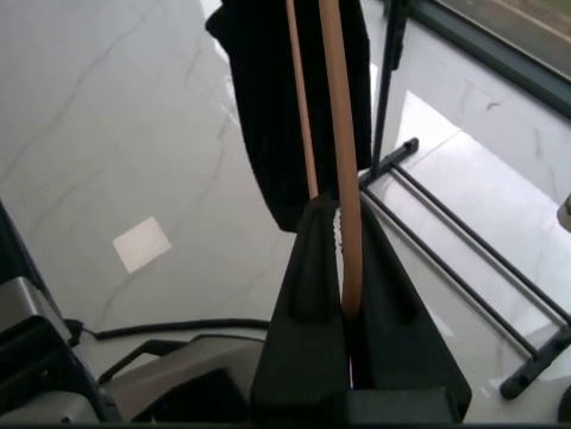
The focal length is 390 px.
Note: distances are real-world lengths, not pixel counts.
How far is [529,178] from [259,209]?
0.836m

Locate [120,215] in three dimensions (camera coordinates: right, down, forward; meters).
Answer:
(-0.524, 0.001, 1.252)

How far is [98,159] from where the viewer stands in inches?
54.05

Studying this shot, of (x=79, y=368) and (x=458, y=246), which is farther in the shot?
(x=458, y=246)

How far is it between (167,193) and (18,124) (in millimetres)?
712

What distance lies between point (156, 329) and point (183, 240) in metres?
0.275

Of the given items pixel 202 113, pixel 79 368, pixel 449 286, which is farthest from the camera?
pixel 202 113

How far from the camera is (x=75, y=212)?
49.78 inches

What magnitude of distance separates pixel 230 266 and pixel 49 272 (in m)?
0.542

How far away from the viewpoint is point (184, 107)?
150.5cm

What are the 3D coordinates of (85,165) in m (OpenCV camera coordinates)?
(-0.694, -0.172, 1.363)

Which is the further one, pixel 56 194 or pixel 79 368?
pixel 56 194

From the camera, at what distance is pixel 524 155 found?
3.836 ft

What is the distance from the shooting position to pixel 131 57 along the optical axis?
166.6 cm

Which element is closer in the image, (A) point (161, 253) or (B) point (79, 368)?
(B) point (79, 368)

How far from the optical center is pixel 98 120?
4.820ft

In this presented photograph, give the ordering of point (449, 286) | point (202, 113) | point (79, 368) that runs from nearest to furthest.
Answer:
point (79, 368), point (449, 286), point (202, 113)

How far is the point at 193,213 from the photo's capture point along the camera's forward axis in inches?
49.02

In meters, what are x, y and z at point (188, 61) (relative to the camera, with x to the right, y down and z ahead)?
(-0.410, -0.653, 1.656)

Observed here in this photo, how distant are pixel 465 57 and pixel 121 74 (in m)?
1.357

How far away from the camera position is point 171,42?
172.7 centimetres

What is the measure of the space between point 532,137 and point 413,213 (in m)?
0.472

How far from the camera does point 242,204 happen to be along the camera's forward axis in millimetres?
1259
